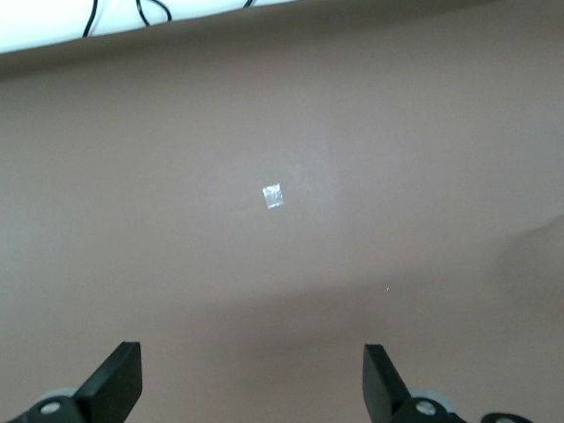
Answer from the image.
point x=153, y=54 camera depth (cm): 55.7
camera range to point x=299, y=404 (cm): 53.6
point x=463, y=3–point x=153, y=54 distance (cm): 45.7
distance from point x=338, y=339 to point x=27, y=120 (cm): 56.9
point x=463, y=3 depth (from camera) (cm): 53.6
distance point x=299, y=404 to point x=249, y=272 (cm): 20.0
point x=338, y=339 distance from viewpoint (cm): 53.5
